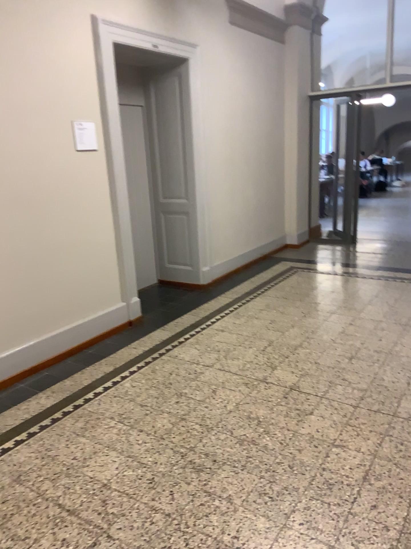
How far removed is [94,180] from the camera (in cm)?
365

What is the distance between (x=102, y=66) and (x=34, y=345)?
7.22 ft

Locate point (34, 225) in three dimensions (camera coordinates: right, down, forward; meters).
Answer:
(-1.20, -0.30, 3.19)

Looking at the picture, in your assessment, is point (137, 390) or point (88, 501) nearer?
point (88, 501)

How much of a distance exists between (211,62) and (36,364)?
3.59 meters

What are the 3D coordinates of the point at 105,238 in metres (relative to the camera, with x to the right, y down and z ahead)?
(-0.84, -0.26, 3.82)

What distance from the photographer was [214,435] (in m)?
2.42

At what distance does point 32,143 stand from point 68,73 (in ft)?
2.09

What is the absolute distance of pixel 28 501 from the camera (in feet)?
6.59

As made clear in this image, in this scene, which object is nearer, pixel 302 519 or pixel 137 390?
pixel 302 519

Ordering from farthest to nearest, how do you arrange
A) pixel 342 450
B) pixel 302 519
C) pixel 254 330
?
pixel 254 330 > pixel 342 450 > pixel 302 519

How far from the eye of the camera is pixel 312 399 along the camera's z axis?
270 centimetres

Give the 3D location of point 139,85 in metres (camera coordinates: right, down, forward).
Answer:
(-0.68, -1.91, 4.75)

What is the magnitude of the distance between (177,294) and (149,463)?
2.72 meters

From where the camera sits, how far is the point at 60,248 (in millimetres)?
3410

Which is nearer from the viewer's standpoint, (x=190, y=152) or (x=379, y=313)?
(x=379, y=313)

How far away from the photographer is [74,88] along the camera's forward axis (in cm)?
339

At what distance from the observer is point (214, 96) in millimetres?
4988

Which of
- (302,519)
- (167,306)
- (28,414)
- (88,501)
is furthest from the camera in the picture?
(167,306)

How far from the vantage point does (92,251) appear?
146 inches

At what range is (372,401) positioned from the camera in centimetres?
265

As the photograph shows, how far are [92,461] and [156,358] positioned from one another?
1153 millimetres

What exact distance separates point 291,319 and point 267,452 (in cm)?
181
